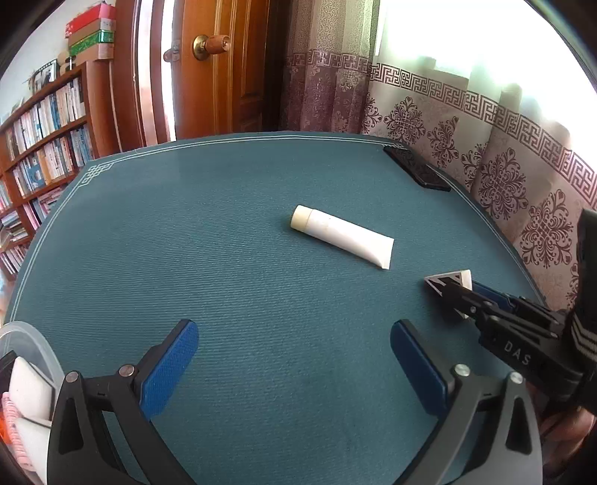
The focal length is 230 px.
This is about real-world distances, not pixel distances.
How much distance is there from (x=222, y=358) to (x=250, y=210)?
0.158 m

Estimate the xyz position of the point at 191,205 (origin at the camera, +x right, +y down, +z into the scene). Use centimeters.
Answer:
(-11.7, -5.7, 24.0)

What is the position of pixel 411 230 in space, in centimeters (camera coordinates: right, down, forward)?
(13.9, -3.0, 24.7)

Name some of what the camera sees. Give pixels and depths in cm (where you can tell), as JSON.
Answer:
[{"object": "teal counter", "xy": [242, 261], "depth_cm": 19.3}, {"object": "curtained window", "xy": [467, 48]}]

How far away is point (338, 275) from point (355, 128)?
50.0cm

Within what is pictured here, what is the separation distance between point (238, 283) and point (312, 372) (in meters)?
0.089

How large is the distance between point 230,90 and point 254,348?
0.698 metres

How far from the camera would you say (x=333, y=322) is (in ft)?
0.532

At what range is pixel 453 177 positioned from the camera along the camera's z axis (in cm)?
38.2

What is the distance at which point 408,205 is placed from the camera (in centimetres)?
28.5

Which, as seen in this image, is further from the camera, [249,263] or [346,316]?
[249,263]

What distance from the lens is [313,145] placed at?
39.5cm

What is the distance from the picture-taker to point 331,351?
147 millimetres

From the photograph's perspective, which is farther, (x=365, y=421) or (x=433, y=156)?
(x=433, y=156)

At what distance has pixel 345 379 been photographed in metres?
0.133

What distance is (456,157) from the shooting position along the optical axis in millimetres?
349

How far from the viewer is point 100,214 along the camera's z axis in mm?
220

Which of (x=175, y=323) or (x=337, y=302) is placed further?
(x=337, y=302)
